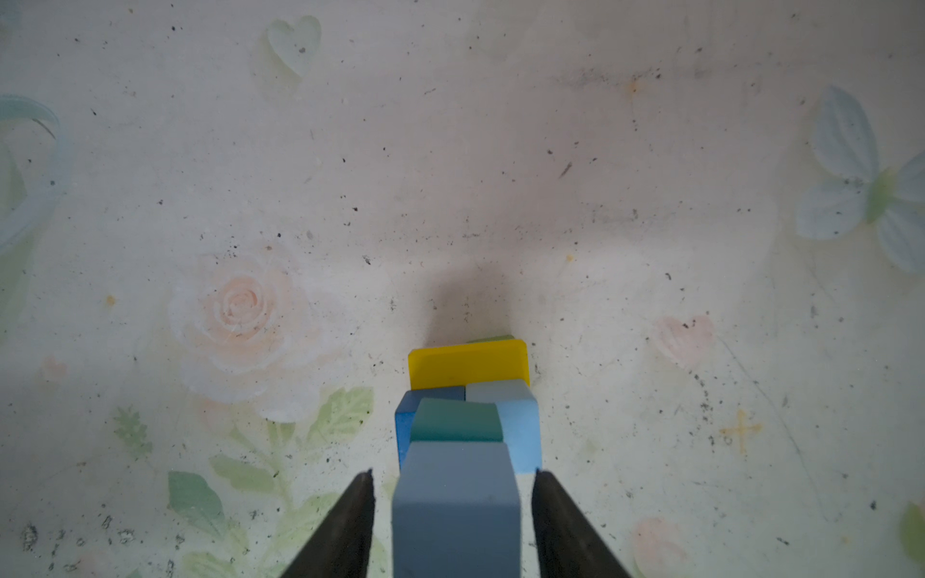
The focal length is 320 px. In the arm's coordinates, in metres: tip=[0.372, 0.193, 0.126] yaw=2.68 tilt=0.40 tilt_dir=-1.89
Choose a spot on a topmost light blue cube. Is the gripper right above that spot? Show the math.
Topmost light blue cube: at (455, 511)
Going straight down, the gripper lands at: (450, 491)
Error right in the picture ≈ 0.003 m
Error up in the picture ≈ 0.008 m, after correcting for the viewing angle (in raw pixels, the point is below the landing spot)
Picture right, in the arm's axes = (cos(yaw), sin(yaw)) = (cos(2.68), sin(2.68)) = (-0.895, 0.445)
Picture up, in the arm's axes = (-sin(yaw), cos(yaw)) = (-0.445, -0.895)
Move = error right * picture right + error up * picture up = 0.003 * (-0.895, 0.445) + 0.008 * (-0.445, -0.895) = (-0.006, -0.006) m
New position = tip + move = (0.372, 0.193) + (-0.006, -0.006) = (0.366, 0.187) m
Distance to move = sqrt((-0.006)^2 + (-0.006)^2) = 0.008 m
Lined up (within 0.02 m)? 0.008 < 0.02, so yes
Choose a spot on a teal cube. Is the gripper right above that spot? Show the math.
Teal cube: at (455, 423)
Going straight down, the gripper lands at: (450, 491)
Error right in the picture ≈ 0.000 m
Error up in the picture ≈ 0.013 m
Picture right, in the arm's axes = (cos(yaw), sin(yaw)) = (cos(2.68), sin(2.68)) = (-0.895, 0.445)
Picture up, in the arm's axes = (-sin(yaw), cos(yaw)) = (-0.445, -0.895)
Move = error right * picture right + error up * picture up = 0.000 * (-0.895, 0.445) + 0.013 * (-0.445, -0.895) = (-0.006, -0.012) m
New position = tip + move = (0.372, 0.193) + (-0.006, -0.012) = (0.366, 0.181) m
Distance to move = sqrt((-0.006)^2 + (-0.012)^2) = 0.013 m
Lined up (within 0.02 m)? 0.013 < 0.02, so yes
